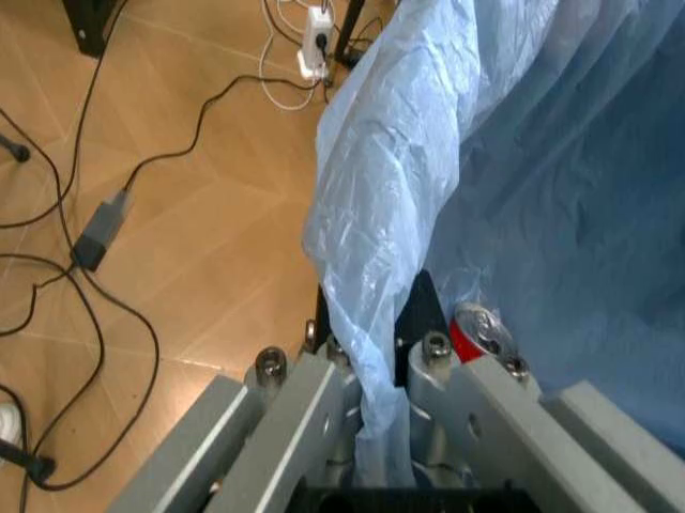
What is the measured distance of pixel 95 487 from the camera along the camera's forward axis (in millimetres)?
692

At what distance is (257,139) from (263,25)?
394mm

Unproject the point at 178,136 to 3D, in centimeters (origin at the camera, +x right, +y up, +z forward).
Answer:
(-47.3, 27.2, 100.6)

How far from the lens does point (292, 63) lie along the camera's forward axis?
48.04 inches

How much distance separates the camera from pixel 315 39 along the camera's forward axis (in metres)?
1.129

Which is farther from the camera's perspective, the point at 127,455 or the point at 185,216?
the point at 185,216

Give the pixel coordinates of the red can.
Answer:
(477, 330)

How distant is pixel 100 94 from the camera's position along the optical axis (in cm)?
98.8

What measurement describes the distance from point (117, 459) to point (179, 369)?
17.2 centimetres

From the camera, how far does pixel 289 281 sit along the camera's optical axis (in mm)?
946

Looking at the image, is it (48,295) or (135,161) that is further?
(135,161)

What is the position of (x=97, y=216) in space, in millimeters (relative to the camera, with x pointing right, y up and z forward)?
(-591, 82, 840)

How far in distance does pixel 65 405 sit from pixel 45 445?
6.0cm

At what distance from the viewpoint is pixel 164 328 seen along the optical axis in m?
0.823

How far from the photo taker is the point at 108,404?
74.4cm

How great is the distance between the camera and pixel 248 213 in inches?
38.68

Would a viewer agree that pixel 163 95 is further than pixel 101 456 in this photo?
Yes

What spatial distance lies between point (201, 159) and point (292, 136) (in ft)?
0.928

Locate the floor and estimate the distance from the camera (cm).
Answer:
[214,241], 93.0 cm
